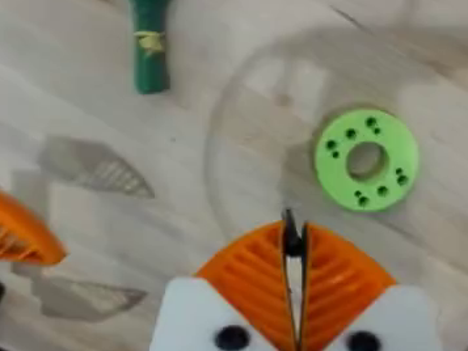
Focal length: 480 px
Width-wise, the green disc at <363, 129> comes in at 8.9 centimetres.
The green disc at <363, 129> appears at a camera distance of 40.4 centimetres.
